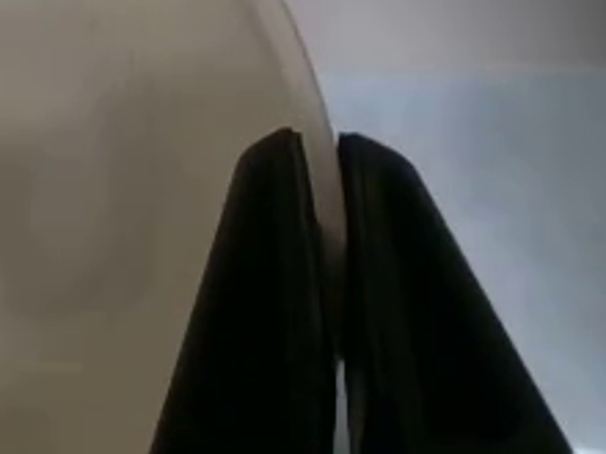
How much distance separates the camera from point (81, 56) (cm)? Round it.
It's roughly 17 cm from the lens.
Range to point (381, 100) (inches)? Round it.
That's 25 in.
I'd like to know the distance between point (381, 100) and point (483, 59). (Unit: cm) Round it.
I get 13 cm.
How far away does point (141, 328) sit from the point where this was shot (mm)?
Its depth is about 180 mm.
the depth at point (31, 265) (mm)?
Roughly 188 mm.
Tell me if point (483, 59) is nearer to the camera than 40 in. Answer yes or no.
Yes.
